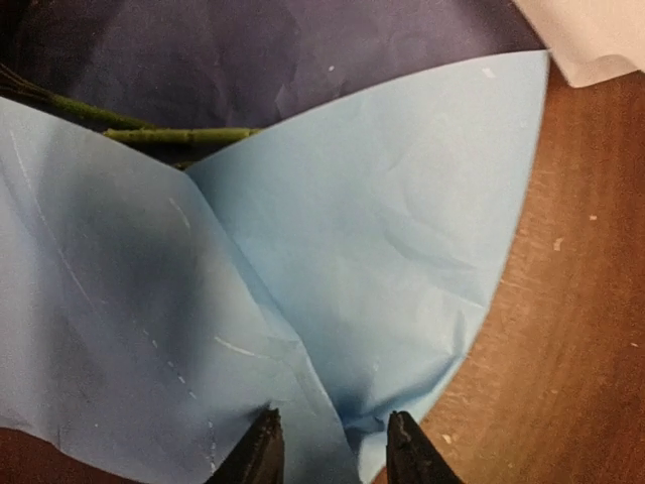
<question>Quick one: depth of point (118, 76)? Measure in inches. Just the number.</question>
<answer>4.8</answer>
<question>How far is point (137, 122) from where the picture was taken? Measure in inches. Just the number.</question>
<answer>4.7</answer>
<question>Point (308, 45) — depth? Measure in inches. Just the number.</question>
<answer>4.7</answer>
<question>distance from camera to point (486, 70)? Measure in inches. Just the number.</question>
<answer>4.4</answer>
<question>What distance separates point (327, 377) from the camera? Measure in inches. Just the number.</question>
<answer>4.2</answer>
